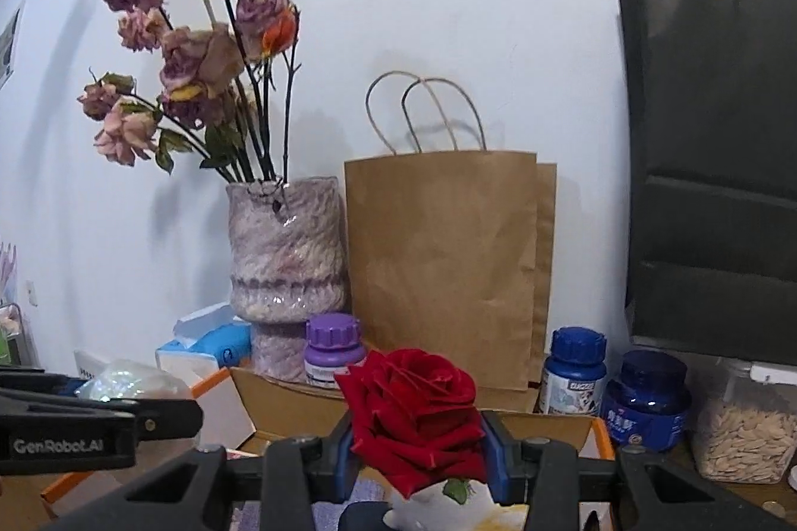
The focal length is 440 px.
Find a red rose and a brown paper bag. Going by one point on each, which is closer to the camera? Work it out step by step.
Red rose: at (415, 419), depth ≈ 11.7 cm
Brown paper bag: at (441, 228), depth ≈ 38.9 cm
Comparison: 11.7 < 38.9
Closer to the camera: red rose
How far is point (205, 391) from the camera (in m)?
0.342
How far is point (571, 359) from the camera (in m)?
0.387
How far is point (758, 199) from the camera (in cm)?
24.6
